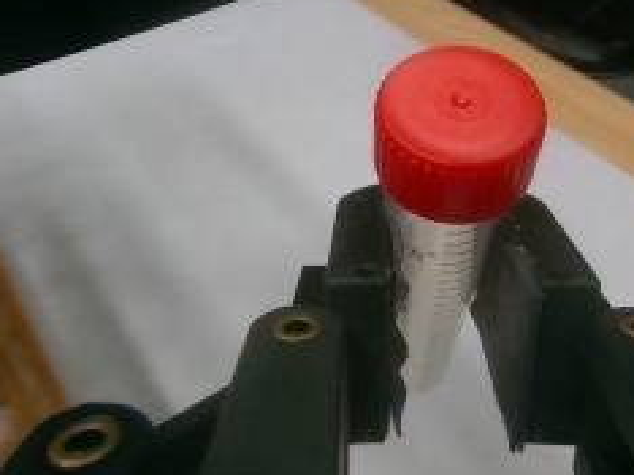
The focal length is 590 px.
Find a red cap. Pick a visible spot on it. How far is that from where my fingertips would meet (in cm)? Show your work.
Where the fingertips would meet: at (424, 239), depth ~ 11.2 cm
Red cap: at (461, 115), depth ~ 5.9 cm
Forward = object depth - fingertip depth = 5.9 - 11.2 = -5.3 cm
Right of the fingertips ~ -0.1 cm
Down from the fingertips ~ -1.5 cm
Total distance = sqrt(forward**2 + right**2 + down**2) = sqrt((-5.3)**2 + (-0.1)**2 + (-1.5)**2) = 5.5 cm
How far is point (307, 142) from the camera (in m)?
0.389
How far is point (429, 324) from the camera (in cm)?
9.4
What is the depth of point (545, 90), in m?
0.470
